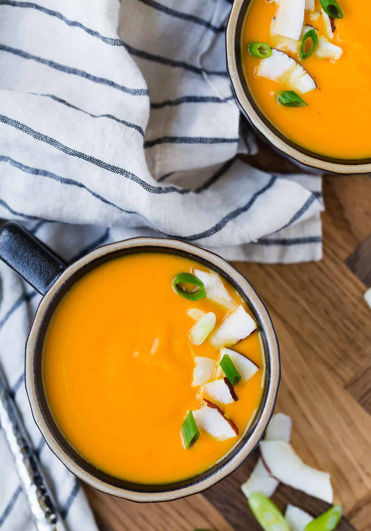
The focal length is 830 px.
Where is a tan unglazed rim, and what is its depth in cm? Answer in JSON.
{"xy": [240, 445], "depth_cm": 35.4}
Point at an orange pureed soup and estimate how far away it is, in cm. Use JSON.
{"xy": [149, 368], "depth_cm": 35.3}
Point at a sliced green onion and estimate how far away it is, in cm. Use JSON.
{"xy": [190, 430], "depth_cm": 34.7}
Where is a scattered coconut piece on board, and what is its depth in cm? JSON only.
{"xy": [295, 470], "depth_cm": 41.1}
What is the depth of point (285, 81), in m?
0.38
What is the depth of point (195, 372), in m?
0.35
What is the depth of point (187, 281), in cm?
35.4
